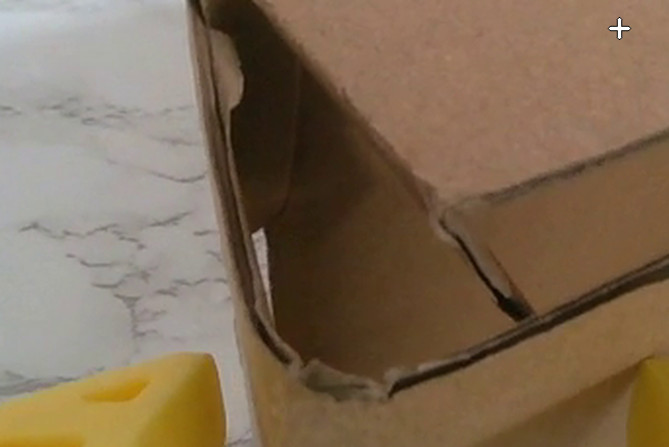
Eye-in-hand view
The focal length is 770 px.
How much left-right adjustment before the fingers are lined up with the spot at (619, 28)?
right: 0.9 in
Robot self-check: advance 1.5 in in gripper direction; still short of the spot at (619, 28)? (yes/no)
no
